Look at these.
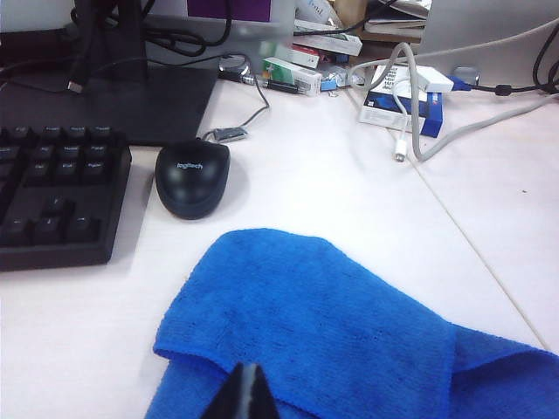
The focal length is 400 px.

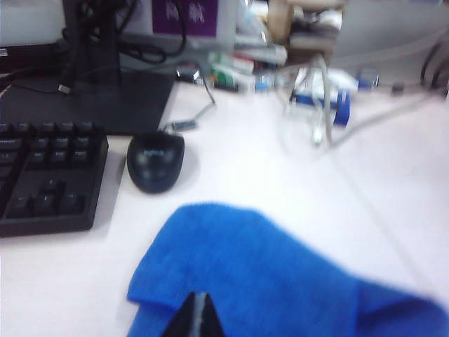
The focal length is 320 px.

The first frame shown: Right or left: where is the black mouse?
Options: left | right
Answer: left
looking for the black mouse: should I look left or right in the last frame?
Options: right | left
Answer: left
